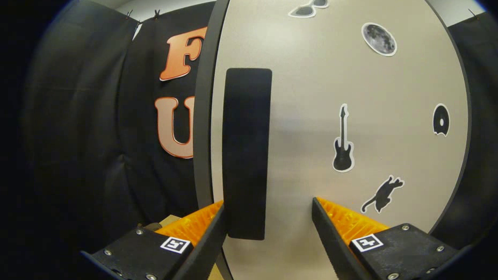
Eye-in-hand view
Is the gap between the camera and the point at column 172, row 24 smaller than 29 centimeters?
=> No.
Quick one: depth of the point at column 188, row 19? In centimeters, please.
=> Around 67.8 centimeters.
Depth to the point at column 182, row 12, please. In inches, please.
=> Around 27.0 inches.
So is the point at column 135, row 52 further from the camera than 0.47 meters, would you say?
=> Yes.
